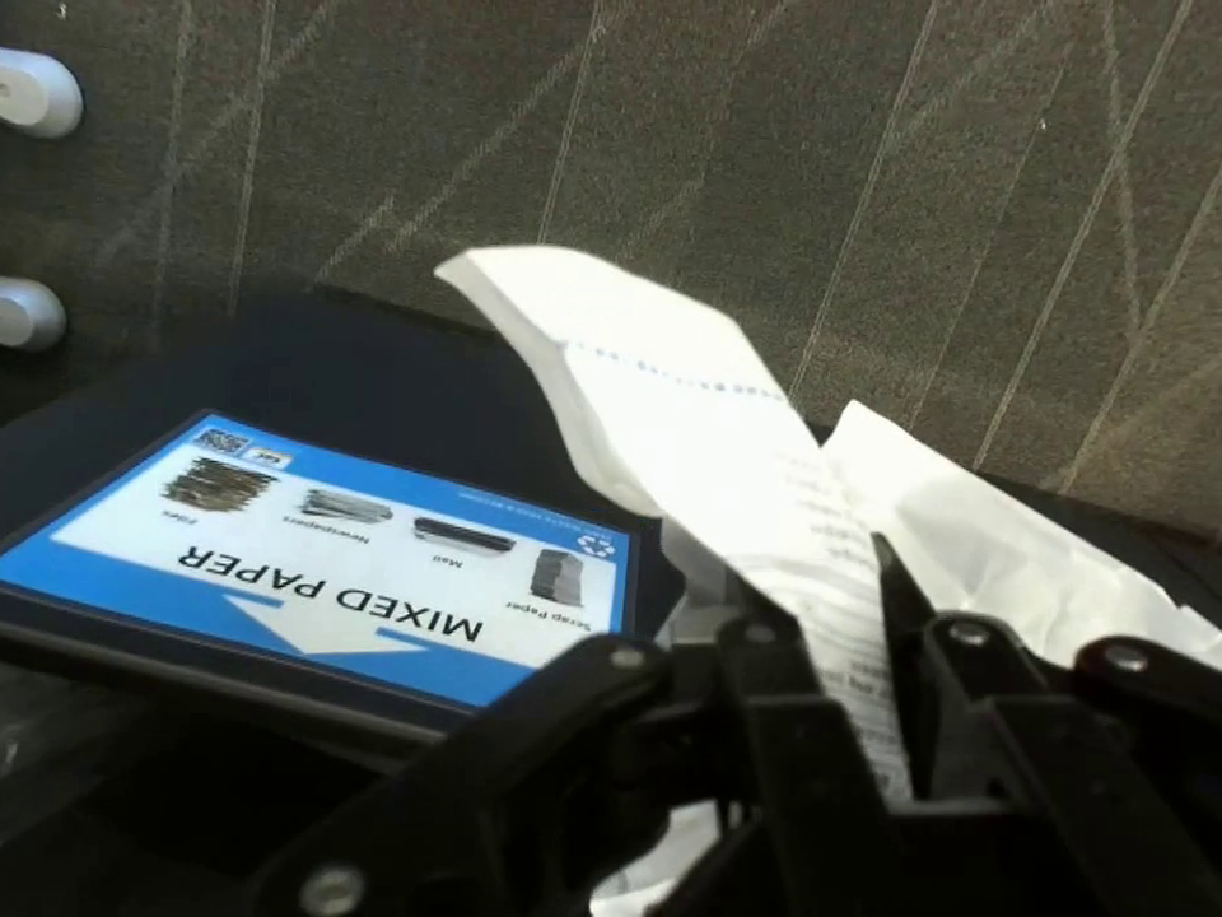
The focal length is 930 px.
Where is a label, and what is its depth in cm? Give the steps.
Position in the image: (278, 545)
Edges: (92, 496), (612, 630)
Size in the image = √((612 - 92)² + (630 - 496)²) = 537 px
Actual size ≈ 27.3 cm
Depth = focal length · actual size / size in the image = 930 · 27.3 / 537 = 47.3 cm
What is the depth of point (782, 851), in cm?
7.8
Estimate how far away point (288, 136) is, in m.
0.952
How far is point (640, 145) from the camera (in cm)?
94.6
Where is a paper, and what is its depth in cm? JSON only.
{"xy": [691, 447], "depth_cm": 15.4}
